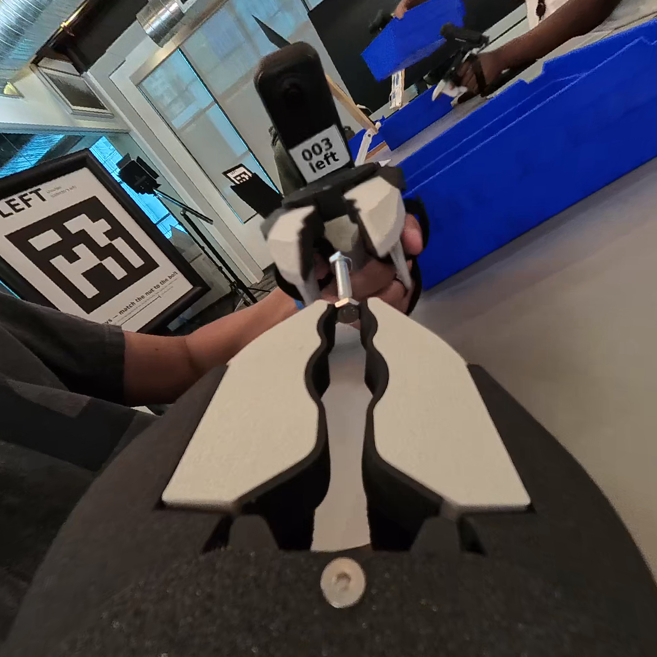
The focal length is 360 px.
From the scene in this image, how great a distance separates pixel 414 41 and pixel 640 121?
906 mm

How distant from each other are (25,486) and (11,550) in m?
0.037

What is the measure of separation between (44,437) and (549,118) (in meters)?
0.467

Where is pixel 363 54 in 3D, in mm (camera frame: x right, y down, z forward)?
(138, -986, 1305)

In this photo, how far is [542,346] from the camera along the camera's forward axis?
0.757ft

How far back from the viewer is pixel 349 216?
0.742ft

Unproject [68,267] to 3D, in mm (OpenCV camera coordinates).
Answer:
(-409, -96, 605)

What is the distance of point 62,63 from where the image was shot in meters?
3.918

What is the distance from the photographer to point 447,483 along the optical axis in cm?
6.5

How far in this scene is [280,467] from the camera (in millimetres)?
69

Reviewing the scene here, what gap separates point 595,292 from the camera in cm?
23.8

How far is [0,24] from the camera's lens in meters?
2.672

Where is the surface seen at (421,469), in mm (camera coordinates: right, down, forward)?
(18, 27, 67)

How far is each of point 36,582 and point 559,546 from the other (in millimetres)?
79

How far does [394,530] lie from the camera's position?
0.193 m

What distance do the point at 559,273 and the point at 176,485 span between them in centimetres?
30.8

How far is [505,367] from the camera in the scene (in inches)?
9.30

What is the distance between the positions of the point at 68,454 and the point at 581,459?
1.052 feet
